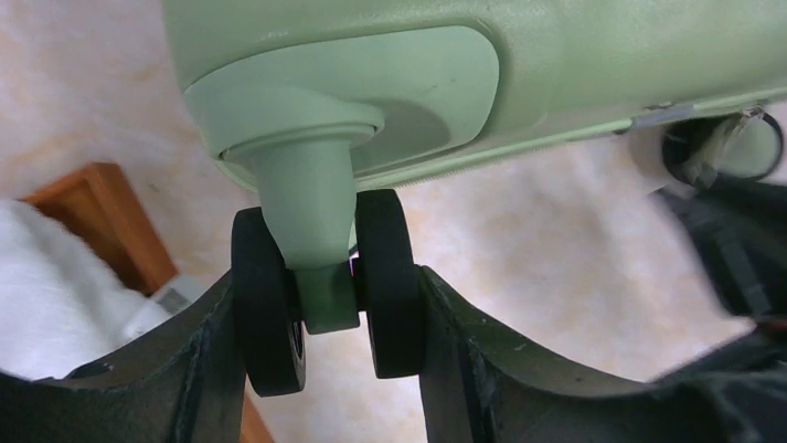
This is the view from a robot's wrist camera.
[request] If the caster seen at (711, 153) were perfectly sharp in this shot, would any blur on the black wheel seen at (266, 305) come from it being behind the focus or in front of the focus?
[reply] in front of the focus
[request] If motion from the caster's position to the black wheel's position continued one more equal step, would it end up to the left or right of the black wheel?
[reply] left
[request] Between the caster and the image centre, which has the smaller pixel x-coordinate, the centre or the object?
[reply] the centre
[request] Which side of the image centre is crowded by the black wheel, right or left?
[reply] left
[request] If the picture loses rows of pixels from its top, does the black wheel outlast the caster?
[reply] yes
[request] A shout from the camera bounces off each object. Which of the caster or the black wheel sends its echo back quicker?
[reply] the black wheel
